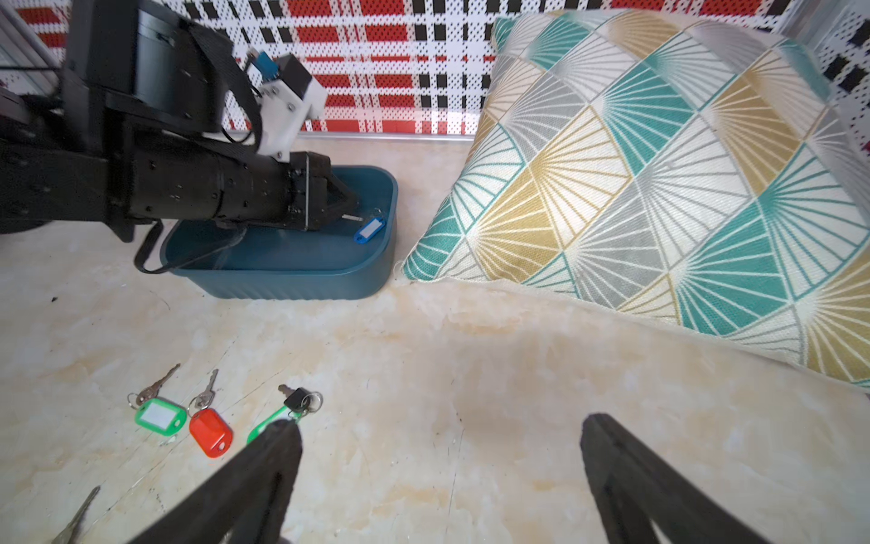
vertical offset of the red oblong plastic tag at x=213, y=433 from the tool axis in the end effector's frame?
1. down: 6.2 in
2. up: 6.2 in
1
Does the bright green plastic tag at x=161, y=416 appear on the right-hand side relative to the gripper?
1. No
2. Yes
1
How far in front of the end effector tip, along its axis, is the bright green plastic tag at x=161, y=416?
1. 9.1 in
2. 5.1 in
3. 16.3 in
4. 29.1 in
2
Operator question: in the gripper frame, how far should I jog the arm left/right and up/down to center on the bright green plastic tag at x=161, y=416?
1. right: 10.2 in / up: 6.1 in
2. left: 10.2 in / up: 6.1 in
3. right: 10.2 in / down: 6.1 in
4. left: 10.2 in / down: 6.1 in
4
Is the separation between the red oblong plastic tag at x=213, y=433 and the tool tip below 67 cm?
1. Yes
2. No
1
